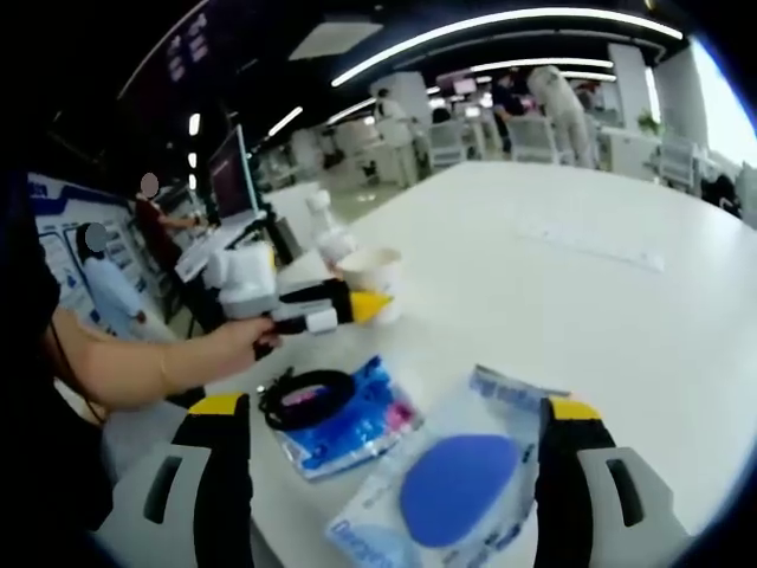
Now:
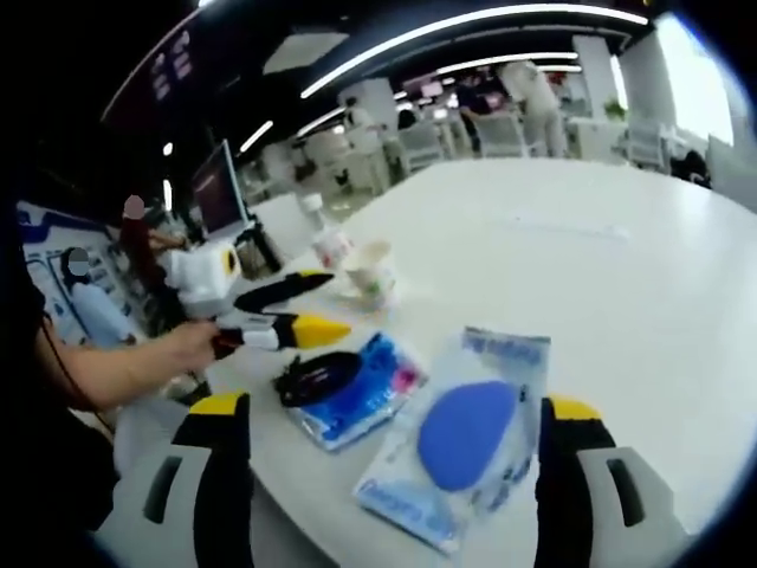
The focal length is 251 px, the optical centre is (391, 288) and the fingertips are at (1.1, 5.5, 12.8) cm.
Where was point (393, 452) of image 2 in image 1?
[371, 497]
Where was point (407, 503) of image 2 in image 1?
[377, 551]
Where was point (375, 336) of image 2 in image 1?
[373, 359]
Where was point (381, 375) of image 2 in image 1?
[373, 407]
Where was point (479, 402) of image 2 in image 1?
[476, 457]
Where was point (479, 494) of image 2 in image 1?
[456, 554]
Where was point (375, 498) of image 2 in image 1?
[346, 541]
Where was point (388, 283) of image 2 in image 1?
[393, 296]
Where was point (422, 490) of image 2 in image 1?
[396, 541]
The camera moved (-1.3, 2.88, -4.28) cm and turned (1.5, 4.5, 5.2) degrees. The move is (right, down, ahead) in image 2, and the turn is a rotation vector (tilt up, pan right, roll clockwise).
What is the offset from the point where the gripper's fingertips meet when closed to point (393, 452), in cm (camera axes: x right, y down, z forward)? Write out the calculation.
Match in image 1: (371, 497)
Lens distortion: too large to triangulate
Depth ≈ 18.9 cm
Right of the camera ≈ 0.2 cm
Down from the camera ≈ 14.6 cm
From the fingertips = (right, down, depth) − fingertips = (0.2, 14.6, 18.9) − (1.1, 5.5, 12.8) = (-0.9, 9.1, 6.1) cm
Between the fingers? no
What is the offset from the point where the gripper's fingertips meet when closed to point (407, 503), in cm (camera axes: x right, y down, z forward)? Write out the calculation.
Match in image 1: (377, 551)
Lens distortion: too large to triangulate
Depth ≈ 14.4 cm
Right of the camera ≈ 1.2 cm
Down from the camera ≈ 17.0 cm
From the fingertips = (right, down, depth) − fingertips = (1.2, 17.0, 14.4) − (1.1, 5.5, 12.8) = (0.1, 11.5, 1.6) cm
Between the fingers? no
